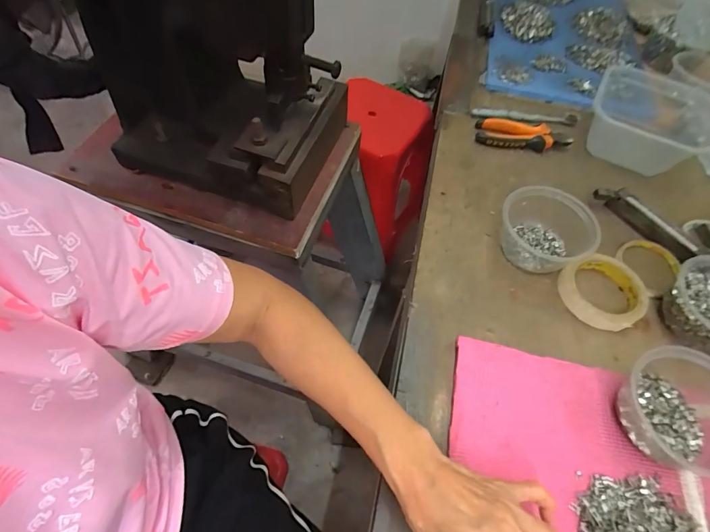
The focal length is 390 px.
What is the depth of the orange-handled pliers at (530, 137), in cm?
62.7
